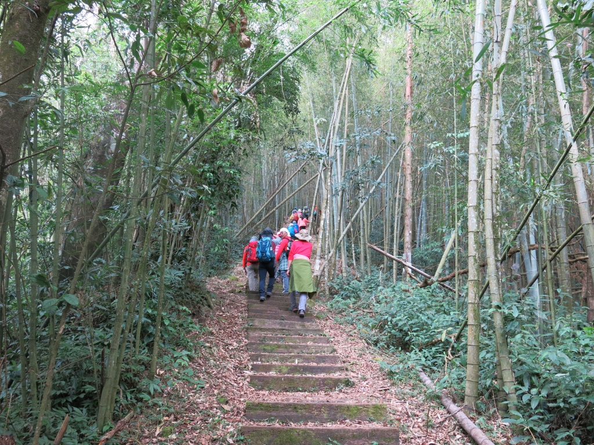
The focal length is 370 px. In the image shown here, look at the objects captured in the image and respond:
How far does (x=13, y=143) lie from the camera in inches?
61.9

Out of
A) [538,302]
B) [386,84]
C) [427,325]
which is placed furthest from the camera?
[386,84]

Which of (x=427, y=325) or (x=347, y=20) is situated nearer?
(x=427, y=325)

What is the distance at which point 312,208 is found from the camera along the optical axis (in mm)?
12180

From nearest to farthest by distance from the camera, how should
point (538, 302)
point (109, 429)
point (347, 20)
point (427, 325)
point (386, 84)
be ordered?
point (109, 429)
point (538, 302)
point (427, 325)
point (347, 20)
point (386, 84)

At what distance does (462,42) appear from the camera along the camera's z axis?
221 inches

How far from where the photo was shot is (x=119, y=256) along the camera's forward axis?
3369 millimetres

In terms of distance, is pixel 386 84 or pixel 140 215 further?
pixel 386 84

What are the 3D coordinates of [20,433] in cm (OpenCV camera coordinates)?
(-147, 112, 198)

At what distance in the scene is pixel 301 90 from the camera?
10.5 meters

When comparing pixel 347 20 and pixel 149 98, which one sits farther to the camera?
pixel 347 20

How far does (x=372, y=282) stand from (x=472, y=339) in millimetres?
4218

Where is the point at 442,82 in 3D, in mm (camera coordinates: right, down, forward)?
(2355, -2270, 6035)

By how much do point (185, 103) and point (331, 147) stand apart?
5.79 metres

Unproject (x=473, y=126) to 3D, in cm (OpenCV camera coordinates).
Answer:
(144, -79, 304)

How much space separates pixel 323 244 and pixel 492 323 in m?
4.18

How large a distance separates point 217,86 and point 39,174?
1.81 metres

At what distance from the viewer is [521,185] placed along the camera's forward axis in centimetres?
370

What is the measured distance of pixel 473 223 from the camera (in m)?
3.03

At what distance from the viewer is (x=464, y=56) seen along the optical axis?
18.5ft

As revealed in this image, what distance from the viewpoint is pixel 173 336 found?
3887mm

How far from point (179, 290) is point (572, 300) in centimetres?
461

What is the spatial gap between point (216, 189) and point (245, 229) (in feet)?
19.6
